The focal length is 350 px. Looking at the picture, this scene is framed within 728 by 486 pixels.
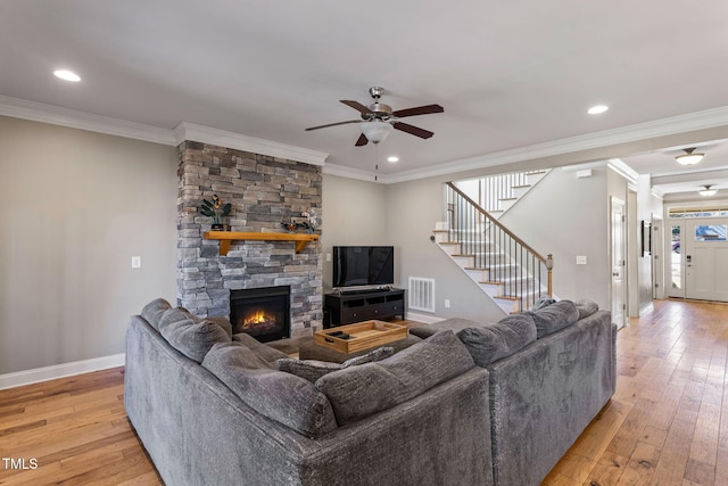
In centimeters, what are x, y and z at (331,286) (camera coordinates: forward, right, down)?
(575, -53, 70)

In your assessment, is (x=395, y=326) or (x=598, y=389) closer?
(x=598, y=389)

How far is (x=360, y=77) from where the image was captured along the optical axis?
280 centimetres

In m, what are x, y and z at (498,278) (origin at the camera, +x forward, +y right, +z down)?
(5.77, 2.20, 0.57)

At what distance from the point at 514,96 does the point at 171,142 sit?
3783 mm

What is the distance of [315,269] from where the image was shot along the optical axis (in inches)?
200

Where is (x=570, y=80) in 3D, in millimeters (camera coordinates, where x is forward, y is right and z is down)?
(2857, 1665, -1312)

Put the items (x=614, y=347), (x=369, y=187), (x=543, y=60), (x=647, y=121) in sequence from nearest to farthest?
(x=543, y=60) → (x=614, y=347) → (x=647, y=121) → (x=369, y=187)

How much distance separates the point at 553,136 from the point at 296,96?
306 centimetres

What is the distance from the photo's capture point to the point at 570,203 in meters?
5.44

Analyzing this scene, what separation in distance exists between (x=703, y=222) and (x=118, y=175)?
11.4 metres

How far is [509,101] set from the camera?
327 cm

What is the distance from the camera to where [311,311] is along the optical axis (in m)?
4.97

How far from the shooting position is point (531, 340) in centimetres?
205

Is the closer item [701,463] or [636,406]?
[701,463]

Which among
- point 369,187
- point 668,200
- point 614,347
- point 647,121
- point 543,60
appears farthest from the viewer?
point 668,200

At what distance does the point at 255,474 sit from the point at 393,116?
259cm

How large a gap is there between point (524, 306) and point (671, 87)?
10.8ft

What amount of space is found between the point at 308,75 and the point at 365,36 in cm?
67

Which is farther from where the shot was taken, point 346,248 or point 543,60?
point 346,248

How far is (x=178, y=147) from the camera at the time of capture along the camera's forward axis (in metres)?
4.23

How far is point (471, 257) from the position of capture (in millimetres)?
5609

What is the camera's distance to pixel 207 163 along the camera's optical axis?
4.09 metres
